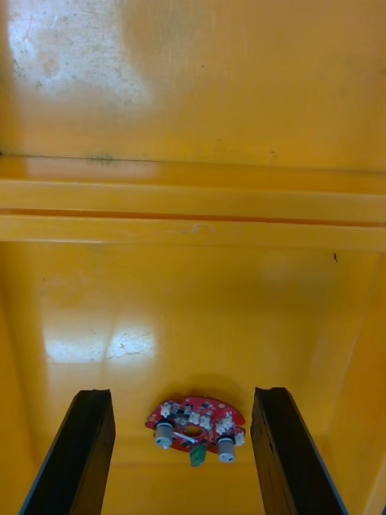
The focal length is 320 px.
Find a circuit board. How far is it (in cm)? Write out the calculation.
Pixel: (195, 424)
Edges: (158, 406), (235, 448)
Size in pixels = √((235 − 158)² + (448 − 406)²) = 88 px
Physical size ≈ 8.6 cm
Distance = focal length × physical size / size in pixels = 320 × 8.6 / 88 = 31.3 cm
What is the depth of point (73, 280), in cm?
24.7
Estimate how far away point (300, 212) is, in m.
0.17
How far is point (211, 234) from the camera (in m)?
0.17
